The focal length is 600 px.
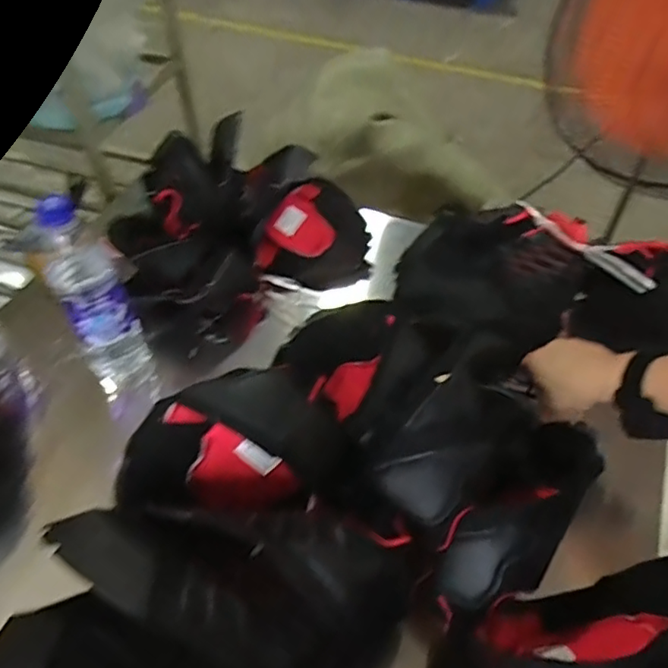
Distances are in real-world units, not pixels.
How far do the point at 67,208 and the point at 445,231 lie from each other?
406 mm

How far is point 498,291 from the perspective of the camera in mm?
684

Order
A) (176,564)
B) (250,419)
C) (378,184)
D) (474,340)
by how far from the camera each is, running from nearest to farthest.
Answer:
(176,564) → (250,419) → (474,340) → (378,184)

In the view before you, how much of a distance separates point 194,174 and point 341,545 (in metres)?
0.491

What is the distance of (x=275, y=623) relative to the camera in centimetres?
38.6

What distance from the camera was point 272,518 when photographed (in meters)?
0.427

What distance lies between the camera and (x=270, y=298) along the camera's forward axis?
2.534ft

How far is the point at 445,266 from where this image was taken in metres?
0.686

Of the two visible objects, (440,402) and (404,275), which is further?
(404,275)

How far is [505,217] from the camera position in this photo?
0.726 metres

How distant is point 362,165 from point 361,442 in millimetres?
1041

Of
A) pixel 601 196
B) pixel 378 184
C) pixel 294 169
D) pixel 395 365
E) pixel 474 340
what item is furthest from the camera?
pixel 378 184

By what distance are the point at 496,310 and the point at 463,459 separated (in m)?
0.257

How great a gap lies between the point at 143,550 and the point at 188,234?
403mm

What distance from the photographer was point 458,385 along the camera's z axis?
507mm

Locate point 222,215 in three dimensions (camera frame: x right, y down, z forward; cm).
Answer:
(-14.0, -14.8, 75.1)

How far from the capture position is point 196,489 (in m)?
0.525

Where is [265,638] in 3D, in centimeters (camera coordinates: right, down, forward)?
(-4.4, 19.3, 38.1)

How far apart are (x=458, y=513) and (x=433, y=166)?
107.9 centimetres

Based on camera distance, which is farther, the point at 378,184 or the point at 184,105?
the point at 378,184

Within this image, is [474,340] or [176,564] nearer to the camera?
[176,564]

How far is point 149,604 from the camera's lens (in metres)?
0.384

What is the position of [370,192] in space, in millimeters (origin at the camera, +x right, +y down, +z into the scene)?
(89, -349, 1479)
